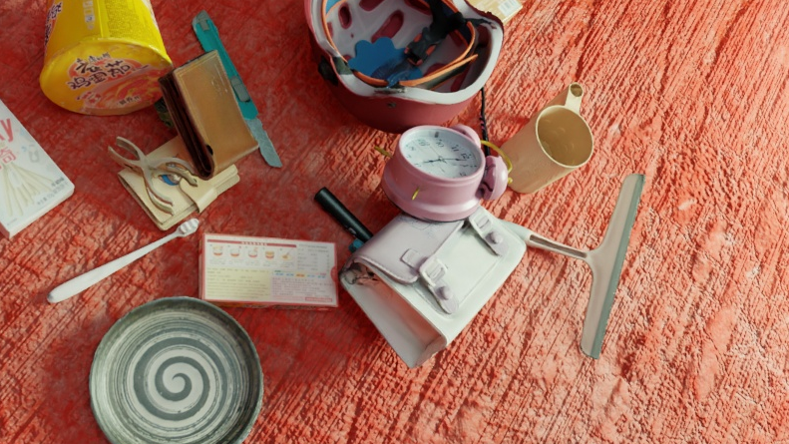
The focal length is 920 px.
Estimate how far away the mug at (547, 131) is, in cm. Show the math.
Opposite edges: (580, 84), (514, 191)
Physical span ≈ 16.2 cm
Span in the image = √((580 − 514)² + (191 − 84)²) = 126 px
Depth = focal length × physical span / span in the image = 920 × 16.2 / 126 = 118.3 cm
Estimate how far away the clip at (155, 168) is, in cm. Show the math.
Opposite edges: (108, 149), (173, 205)
Physical span ≈ 9.3 cm
Span in the image = √((173 − 108)² + (205 − 149)²) = 86 px
Depth = focal length × physical span / span in the image = 920 × 9.3 / 86 = 99.5 cm
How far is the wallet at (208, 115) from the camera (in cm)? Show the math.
Opposite edges: (184, 64), (229, 166)
Physical span ≈ 12.0 cm
Span in the image = √((229 − 184)² + (166 − 64)²) = 111 px
Depth = focal length × physical span / span in the image = 920 × 12.0 / 111 = 99.5 cm
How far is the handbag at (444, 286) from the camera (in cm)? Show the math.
Opposite edges: (386, 341), (521, 227)
Physical span ≈ 20.2 cm
Span in the image = √((521 − 386)² + (341 − 227)²) = 177 px
Depth = focal length × physical span / span in the image = 920 × 20.2 / 177 = 105.0 cm
